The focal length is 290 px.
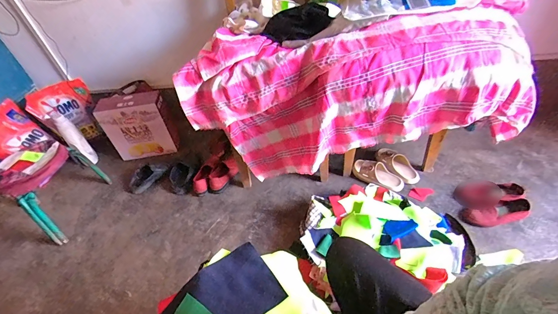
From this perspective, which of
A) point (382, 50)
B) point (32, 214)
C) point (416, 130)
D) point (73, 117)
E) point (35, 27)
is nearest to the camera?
point (382, 50)

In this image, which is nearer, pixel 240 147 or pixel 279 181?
pixel 240 147

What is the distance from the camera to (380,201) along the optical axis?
1054 millimetres

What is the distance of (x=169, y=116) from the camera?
1.438 meters

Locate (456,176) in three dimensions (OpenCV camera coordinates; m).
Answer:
(0.749, 0.081, 1.220)

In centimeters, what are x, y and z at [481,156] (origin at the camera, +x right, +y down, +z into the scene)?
(90.0, -0.1, 128.5)

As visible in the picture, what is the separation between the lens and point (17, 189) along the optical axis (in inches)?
41.74

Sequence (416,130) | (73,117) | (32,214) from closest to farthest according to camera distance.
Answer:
(416,130)
(32,214)
(73,117)

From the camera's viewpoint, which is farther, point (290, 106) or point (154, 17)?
point (154, 17)

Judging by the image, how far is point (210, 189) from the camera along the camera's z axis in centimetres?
126.7

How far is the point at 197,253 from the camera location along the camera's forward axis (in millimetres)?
1087

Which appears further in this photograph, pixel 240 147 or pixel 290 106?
pixel 240 147

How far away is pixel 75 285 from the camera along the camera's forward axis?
103.5cm

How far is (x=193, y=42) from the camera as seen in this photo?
4.548 feet

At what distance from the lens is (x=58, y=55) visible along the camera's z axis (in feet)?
4.534

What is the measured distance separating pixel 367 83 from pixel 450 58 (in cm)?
23.2

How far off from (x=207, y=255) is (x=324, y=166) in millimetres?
604

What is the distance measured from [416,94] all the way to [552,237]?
0.705m

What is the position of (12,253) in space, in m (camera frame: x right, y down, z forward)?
(-1.063, 0.383, 1.152)

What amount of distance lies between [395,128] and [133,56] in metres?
1.276

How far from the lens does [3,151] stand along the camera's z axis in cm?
130.5

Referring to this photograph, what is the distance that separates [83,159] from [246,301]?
1168 millimetres

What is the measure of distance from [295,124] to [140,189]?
81.3 cm
